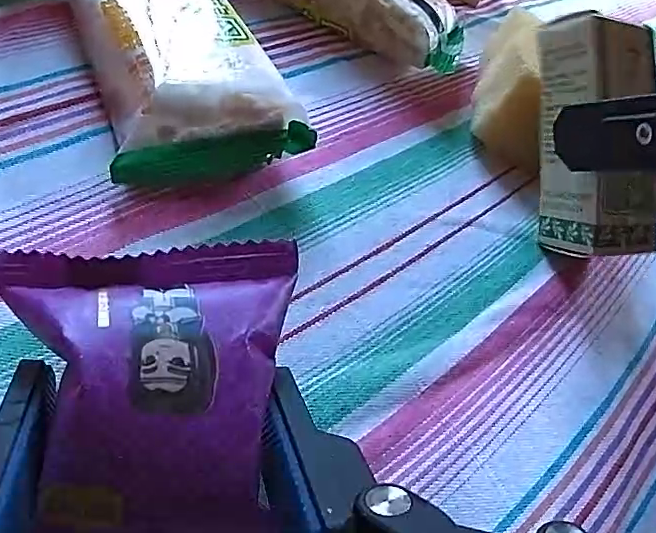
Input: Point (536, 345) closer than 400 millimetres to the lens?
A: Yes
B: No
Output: A
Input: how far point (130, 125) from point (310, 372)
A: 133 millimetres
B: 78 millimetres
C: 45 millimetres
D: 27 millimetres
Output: B
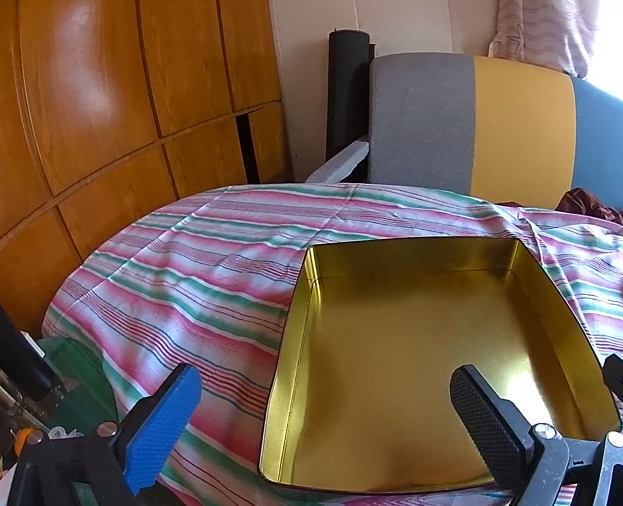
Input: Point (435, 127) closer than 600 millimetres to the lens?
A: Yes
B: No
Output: B
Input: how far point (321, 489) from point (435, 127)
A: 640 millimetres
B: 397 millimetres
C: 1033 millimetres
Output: C
